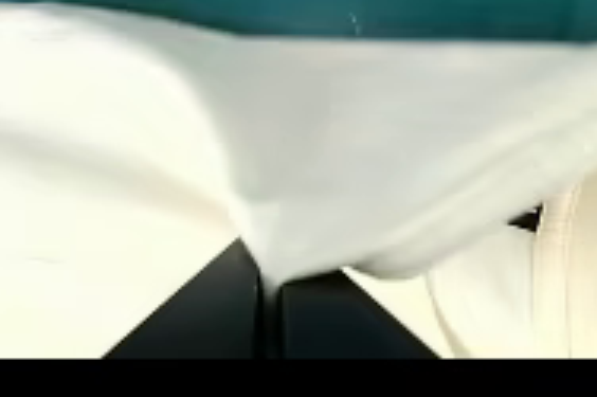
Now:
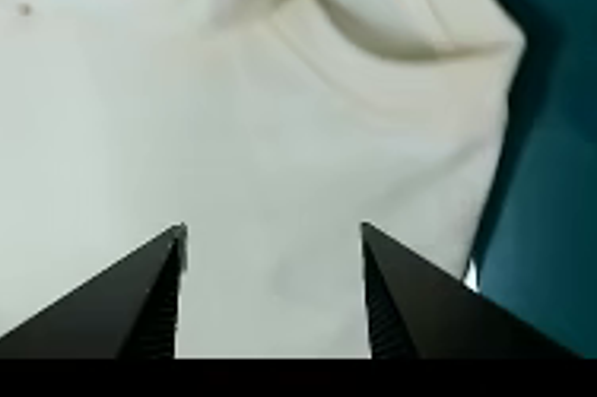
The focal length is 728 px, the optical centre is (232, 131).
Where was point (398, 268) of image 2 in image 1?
on the gripper
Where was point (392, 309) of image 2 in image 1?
on the gripper
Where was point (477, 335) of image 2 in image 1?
on the gripper
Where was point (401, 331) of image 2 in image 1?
on the gripper
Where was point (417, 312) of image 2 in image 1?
on the gripper
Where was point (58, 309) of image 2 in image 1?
on the gripper
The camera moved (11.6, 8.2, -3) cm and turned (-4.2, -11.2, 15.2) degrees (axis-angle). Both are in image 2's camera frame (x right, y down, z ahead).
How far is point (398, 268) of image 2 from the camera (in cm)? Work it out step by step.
Match in image 1: it moves with the camera, so can't triangulate
Depth by eye ≈ 13.8 cm
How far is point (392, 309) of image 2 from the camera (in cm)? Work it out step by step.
Match in image 1: it moves with the camera, so can't triangulate
Depth by eye ≈ 13.6 cm
